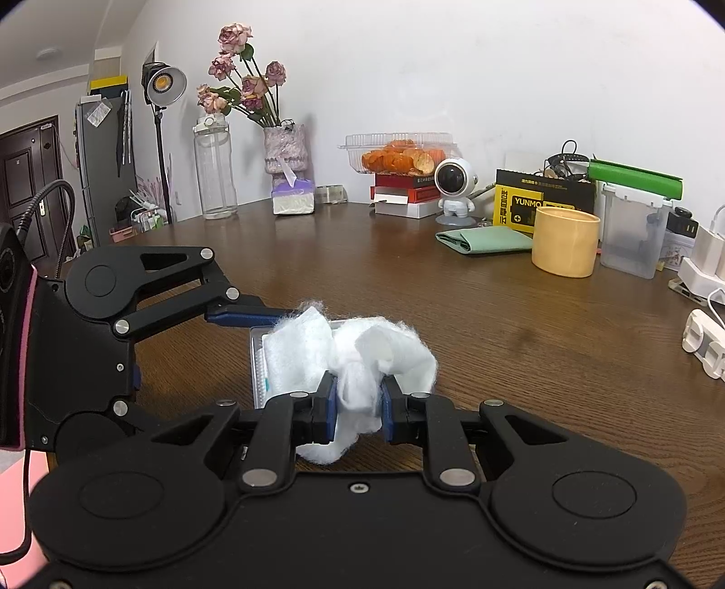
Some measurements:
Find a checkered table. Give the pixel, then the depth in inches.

No checkered table in view.

Is the vase at (x=287, y=147) nearer than 88 in to the camera or not?

Yes.

Is there a folded green cloth in this image?

Yes.

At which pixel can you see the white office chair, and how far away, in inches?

No white office chair in view.

